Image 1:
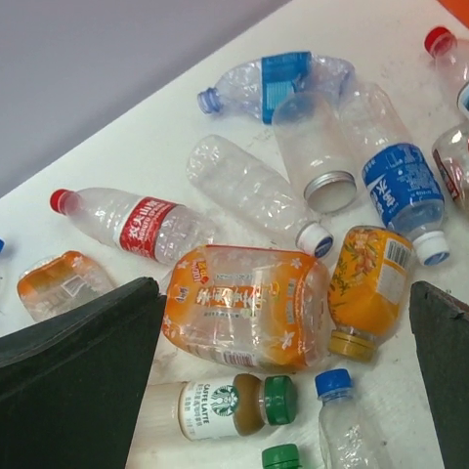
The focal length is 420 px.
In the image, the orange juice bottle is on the right.
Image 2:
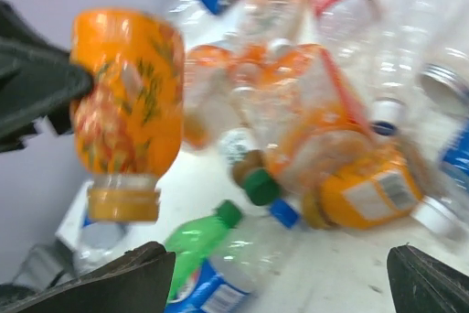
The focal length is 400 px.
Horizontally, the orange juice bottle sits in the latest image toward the right.
